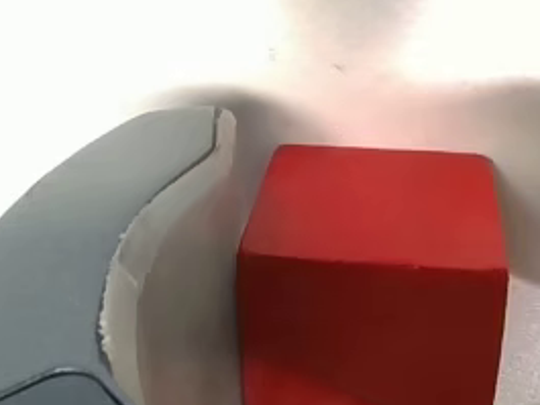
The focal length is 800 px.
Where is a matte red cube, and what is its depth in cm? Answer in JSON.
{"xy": [369, 294], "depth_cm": 11.6}
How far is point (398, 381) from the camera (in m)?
0.121
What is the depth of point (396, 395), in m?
0.122
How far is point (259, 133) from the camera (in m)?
0.156
